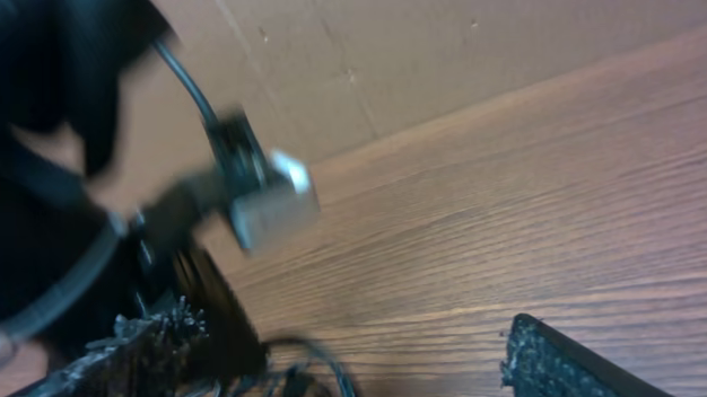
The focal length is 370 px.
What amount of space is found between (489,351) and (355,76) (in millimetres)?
454

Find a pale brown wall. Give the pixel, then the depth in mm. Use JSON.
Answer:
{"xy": [445, 52], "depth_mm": 535}

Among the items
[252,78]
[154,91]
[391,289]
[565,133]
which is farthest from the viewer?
[154,91]

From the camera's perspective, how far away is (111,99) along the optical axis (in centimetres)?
11.9

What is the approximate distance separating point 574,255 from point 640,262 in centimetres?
4.0

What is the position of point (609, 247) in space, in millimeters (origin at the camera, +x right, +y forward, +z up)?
(188, 269, -36)

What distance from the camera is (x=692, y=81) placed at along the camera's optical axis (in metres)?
0.376

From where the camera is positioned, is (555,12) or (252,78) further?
(252,78)

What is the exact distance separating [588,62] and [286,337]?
1.732 feet

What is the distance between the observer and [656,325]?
21.6 cm

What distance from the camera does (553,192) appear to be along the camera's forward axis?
34.0cm

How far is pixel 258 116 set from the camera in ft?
2.133

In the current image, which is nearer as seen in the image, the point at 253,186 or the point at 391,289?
the point at 253,186

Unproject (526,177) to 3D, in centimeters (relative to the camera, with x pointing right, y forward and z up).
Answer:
(17.6, 37.4, 2.1)

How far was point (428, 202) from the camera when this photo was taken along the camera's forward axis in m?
0.415

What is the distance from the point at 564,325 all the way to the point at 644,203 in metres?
0.128

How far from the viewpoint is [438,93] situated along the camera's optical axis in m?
0.568

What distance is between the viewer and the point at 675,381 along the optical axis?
0.630ft
